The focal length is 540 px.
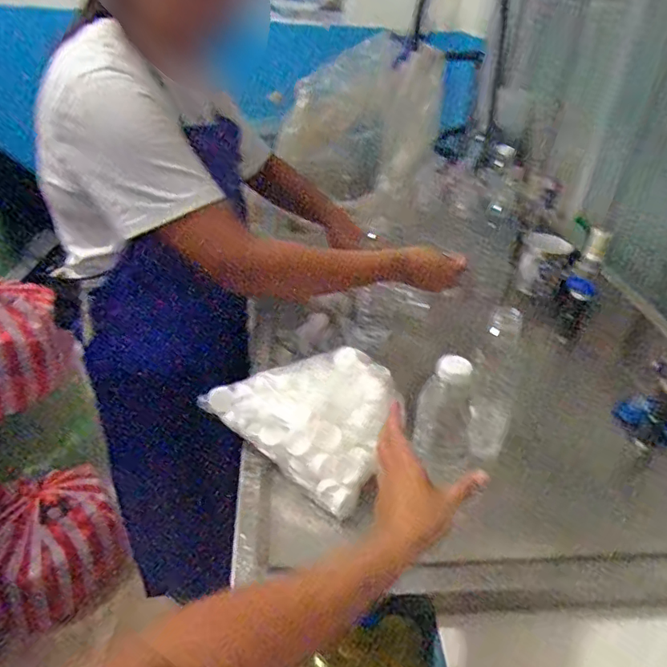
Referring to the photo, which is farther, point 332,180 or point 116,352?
point 332,180

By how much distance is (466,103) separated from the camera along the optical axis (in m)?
1.316

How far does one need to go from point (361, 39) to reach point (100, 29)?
0.706 meters

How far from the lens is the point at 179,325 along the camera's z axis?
84.0 cm

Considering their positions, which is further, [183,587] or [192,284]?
[183,587]

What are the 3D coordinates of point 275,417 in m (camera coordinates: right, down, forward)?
(-0.068, 0.098, 0.634)

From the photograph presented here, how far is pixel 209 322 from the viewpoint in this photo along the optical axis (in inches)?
33.75

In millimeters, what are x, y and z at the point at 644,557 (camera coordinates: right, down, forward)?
(342, 246, 595)

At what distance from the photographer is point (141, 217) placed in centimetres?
70.0

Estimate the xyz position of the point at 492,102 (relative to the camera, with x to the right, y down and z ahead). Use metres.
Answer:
(0.365, -0.531, 1.244)

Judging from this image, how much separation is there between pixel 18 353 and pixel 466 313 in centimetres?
100.9

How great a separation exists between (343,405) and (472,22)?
54.86 inches

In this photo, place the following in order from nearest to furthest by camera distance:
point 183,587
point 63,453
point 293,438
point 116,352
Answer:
1. point 293,438
2. point 116,352
3. point 183,587
4. point 63,453

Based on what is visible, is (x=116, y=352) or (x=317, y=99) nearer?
(x=116, y=352)

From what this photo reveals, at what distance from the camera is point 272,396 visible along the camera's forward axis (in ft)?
2.103

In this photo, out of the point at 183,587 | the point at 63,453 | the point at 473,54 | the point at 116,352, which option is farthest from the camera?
the point at 63,453

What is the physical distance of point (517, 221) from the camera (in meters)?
0.985

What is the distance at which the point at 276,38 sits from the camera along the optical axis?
1267 millimetres

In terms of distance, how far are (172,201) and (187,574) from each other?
67.9 cm

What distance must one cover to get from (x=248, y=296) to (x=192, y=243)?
140mm

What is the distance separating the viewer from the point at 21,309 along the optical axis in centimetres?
120.4

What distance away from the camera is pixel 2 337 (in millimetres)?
1209

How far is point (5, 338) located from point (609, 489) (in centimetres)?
122.8
